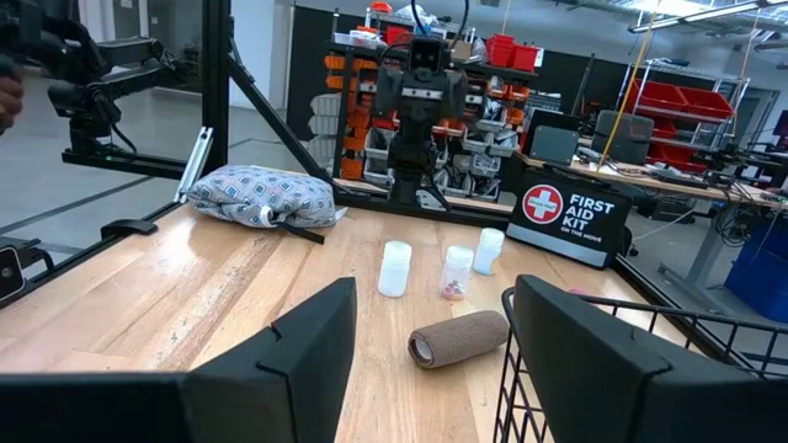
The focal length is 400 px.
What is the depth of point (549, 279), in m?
0.590
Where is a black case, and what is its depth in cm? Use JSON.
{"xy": [573, 222], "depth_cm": 65.3}
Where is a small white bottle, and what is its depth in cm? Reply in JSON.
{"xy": [398, 251], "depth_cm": 46.2}
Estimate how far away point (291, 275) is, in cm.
48.6
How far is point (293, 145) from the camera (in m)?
0.725
